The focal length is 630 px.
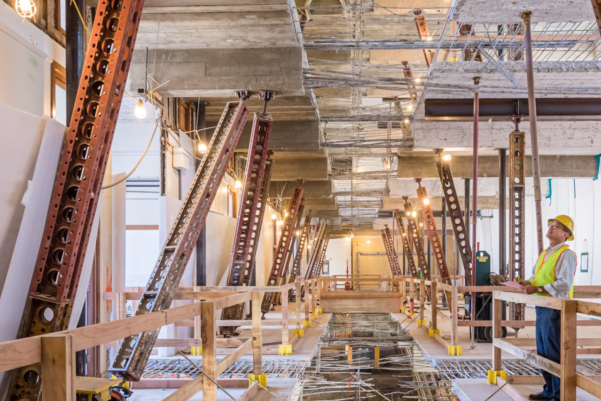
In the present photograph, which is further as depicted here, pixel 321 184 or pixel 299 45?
pixel 321 184

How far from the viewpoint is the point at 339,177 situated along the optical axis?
26157mm

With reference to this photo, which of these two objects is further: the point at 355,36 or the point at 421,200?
the point at 421,200

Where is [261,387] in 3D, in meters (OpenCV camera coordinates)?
(-0.52, 2.57, 8.56)

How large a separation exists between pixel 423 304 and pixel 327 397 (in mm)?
7391

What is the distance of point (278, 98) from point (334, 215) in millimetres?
23329

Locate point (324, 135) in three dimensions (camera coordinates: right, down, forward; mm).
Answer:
(764, -1916, 19010)

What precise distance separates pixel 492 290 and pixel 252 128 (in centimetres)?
685

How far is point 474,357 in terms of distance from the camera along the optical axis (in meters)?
10.9

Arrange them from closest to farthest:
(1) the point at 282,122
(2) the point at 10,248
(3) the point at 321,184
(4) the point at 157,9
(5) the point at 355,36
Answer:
(2) the point at 10,248, (4) the point at 157,9, (5) the point at 355,36, (1) the point at 282,122, (3) the point at 321,184

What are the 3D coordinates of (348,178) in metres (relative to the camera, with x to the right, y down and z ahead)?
(2.05, -0.89, 26.29)

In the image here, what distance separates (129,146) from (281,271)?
8.76 meters

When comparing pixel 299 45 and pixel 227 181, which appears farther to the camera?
pixel 227 181

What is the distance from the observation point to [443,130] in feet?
47.1

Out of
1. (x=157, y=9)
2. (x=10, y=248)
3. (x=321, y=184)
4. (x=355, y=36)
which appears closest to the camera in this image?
(x=10, y=248)

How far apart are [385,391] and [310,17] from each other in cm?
701

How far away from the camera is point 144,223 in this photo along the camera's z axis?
535 inches

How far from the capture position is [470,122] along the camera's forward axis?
13852 millimetres

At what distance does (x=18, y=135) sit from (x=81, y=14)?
2.80m

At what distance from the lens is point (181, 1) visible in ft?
30.2

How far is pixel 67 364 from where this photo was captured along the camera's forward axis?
9.43 ft

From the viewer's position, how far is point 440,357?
11.0 m

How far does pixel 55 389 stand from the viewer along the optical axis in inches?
112
